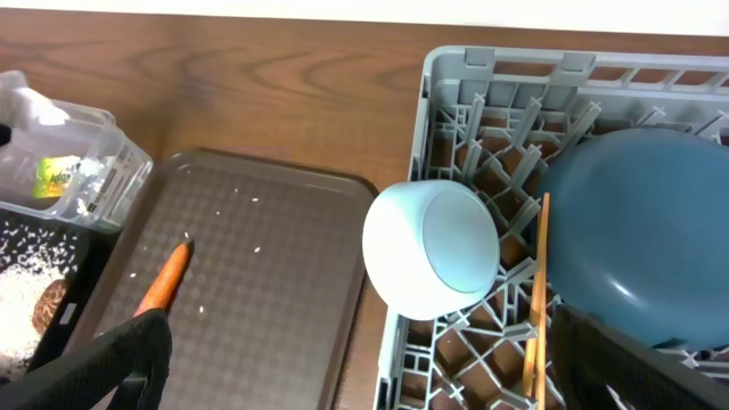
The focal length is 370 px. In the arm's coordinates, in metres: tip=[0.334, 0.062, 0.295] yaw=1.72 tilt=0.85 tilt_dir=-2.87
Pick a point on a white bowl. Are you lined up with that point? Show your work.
White bowl: at (439, 246)
Where the gripper would land, going straight down: (399, 358)
Error right in the picture: about 0.034 m
Error up in the picture: about 0.075 m
Picture right, in the arm's axes = (cos(yaw), sin(yaw)) = (cos(1.72), sin(1.72)) = (-0.149, 0.989)
Picture up, in the arm's axes = (-sin(yaw), cos(yaw)) = (-0.989, -0.149)
Move = error right * picture right + error up * picture up = 0.034 * (-0.149, 0.989) + 0.075 * (-0.989, -0.149) = (-0.079, 0.022) m
Target = tip + move = (0.334, 0.062) + (-0.079, 0.022) = (0.255, 0.084) m
Length of the move = sqrt((-0.079)^2 + 0.022^2) = 0.082 m
Lined up (within 0.02 m)? 0.082 >= 0.02, so no
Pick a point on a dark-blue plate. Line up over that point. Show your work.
Dark-blue plate: at (638, 228)
Where the gripper would land, going straight down: (399, 358)
Error right in the picture: about 0.194 m
Error up in the picture: about 0.096 m
Picture right, in the arm's axes = (cos(yaw), sin(yaw)) = (cos(1.72), sin(1.72)) = (-0.149, 0.989)
Picture up, in the arm's axes = (-sin(yaw), cos(yaw)) = (-0.989, -0.149)
Move = error right * picture right + error up * picture up = 0.194 * (-0.149, 0.989) + 0.096 * (-0.989, -0.149) = (-0.124, 0.178) m
Target = tip + move = (0.334, 0.062) + (-0.124, 0.178) = (0.210, 0.240) m
Length of the move = sqrt((-0.124)^2 + 0.178^2) = 0.217 m
Lined up before the move (within 0.02 m)? 0.217 >= 0.02, so no
